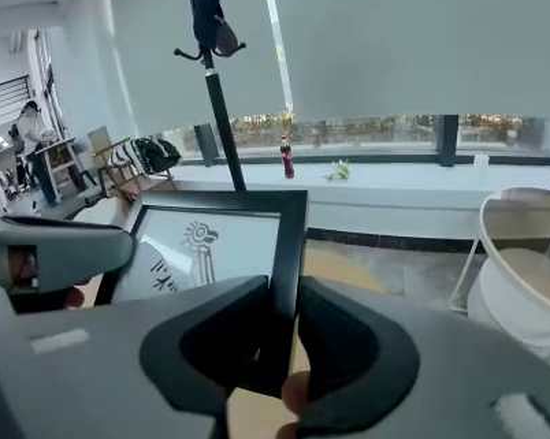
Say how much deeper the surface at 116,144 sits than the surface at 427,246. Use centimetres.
Looks like 54 cm.

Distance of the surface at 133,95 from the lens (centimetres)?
Estimated at 152 cm.

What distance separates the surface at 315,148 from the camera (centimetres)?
The depth is 125 cm.

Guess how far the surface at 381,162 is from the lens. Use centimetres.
Approximately 105 cm.

